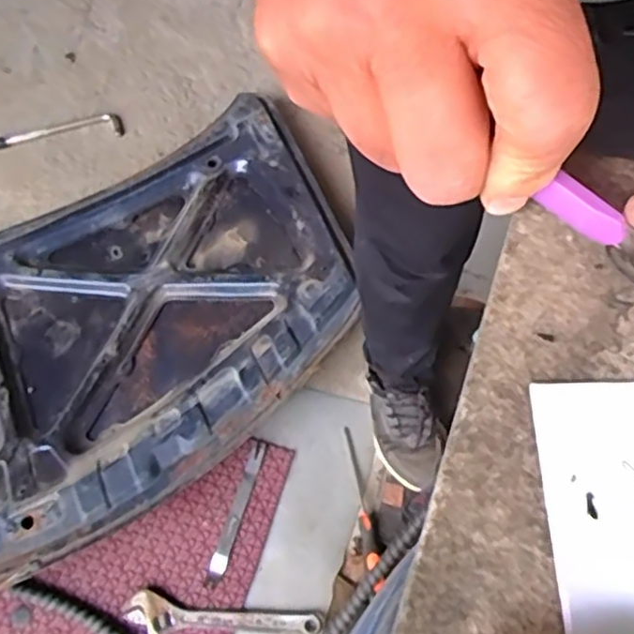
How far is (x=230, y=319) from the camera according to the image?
1.241 m

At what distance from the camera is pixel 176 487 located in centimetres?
105.9

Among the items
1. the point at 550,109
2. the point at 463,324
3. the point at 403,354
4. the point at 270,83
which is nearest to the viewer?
the point at 550,109

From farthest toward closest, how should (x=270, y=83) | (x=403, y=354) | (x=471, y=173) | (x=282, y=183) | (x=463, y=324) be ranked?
(x=270, y=83) → (x=282, y=183) → (x=463, y=324) → (x=403, y=354) → (x=471, y=173)

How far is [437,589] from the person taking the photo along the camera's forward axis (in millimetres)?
168

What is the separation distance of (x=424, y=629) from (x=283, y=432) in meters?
1.010

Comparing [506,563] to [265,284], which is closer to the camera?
[506,563]

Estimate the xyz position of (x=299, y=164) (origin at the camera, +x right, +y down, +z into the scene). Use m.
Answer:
(-0.036, -0.317, 1.417)

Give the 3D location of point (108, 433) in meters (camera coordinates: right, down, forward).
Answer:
(-0.346, 0.193, 1.137)

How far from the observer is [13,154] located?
1504 mm

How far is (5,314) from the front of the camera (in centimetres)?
127.5

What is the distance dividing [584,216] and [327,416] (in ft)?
3.319

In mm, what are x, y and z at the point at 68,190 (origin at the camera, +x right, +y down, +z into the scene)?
(-525, -267, 1444)

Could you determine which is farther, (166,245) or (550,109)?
(166,245)

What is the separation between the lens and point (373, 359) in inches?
42.37

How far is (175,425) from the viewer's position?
1.105m

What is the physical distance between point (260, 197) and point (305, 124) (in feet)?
0.973

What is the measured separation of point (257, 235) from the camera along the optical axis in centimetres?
134.2

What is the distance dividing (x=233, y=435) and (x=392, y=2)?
0.974m

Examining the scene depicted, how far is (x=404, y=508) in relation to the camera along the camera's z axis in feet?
3.604

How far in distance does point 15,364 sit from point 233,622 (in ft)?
1.921

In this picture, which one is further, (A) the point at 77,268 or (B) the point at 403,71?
(A) the point at 77,268

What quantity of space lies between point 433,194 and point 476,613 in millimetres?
111
